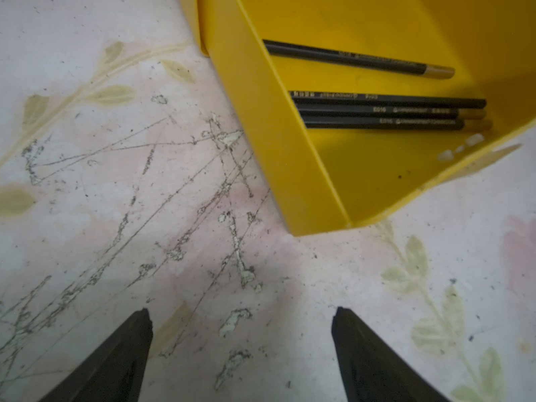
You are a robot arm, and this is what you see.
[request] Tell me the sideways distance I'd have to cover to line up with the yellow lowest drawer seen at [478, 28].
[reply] 16.6 centimeters right
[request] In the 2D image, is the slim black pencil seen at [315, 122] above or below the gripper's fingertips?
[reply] above
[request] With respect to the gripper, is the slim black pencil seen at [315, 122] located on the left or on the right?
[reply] right
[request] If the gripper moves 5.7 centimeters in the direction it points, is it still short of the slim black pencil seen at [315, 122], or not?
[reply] yes
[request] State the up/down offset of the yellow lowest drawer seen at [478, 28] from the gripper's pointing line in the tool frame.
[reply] 11.5 centimeters up
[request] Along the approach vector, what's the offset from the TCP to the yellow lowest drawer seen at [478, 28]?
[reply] 12.9 centimeters
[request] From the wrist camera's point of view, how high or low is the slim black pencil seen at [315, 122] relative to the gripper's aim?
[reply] 6.3 centimeters up
